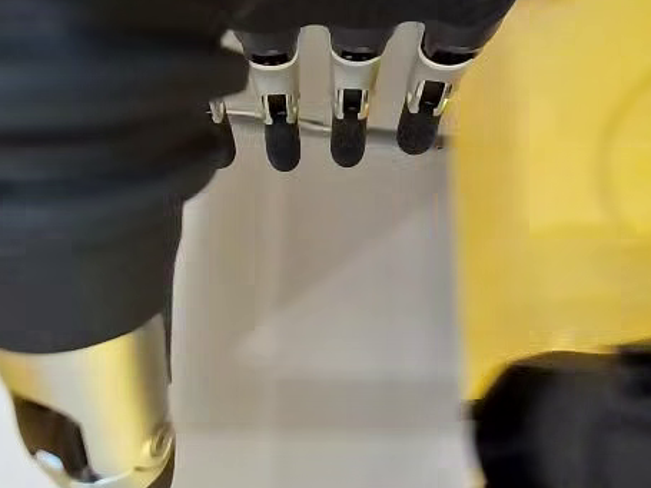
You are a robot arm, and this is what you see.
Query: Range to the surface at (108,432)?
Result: 75 mm.
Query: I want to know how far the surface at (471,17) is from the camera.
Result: 87 mm.
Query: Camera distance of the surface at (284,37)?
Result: 129 mm.
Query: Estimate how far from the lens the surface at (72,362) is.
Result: 67 mm.
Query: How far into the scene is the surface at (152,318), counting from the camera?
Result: 70 mm.
